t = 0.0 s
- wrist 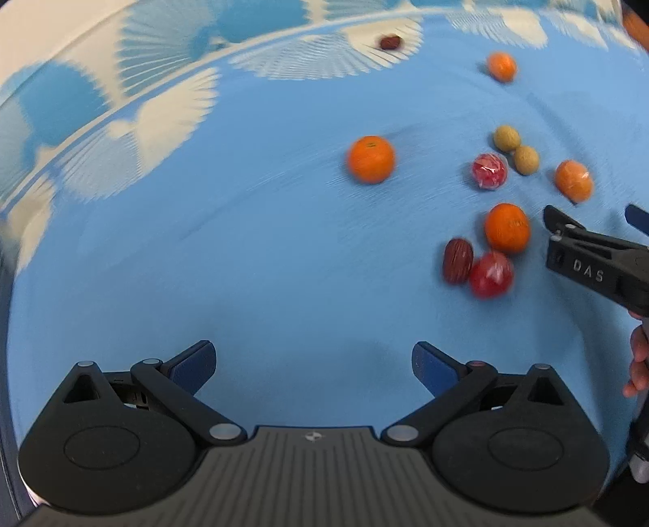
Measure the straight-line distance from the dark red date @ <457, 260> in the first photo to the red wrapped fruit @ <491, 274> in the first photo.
Roughly 2.6 centimeters.

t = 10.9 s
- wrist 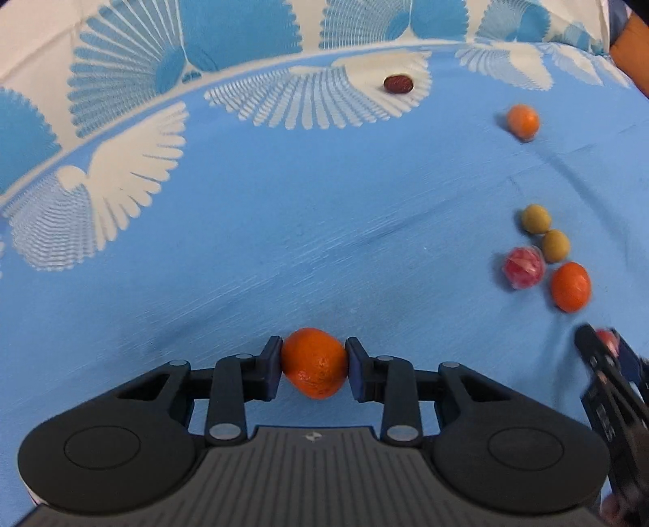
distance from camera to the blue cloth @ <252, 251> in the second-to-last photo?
Roughly 23.7 centimeters.

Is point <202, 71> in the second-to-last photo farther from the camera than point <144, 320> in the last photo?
Yes.

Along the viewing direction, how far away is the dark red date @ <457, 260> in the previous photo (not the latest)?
Roughly 19.0 centimeters.

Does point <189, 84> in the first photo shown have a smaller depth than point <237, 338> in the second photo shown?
No.

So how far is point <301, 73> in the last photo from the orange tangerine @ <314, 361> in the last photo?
Roughly 31.1 centimeters.

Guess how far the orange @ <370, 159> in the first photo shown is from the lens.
Roughly 21.9 centimeters.

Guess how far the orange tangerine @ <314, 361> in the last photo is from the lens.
Roughly 12.7 centimeters.

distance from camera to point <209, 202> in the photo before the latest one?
Roughly 26.6 centimeters.

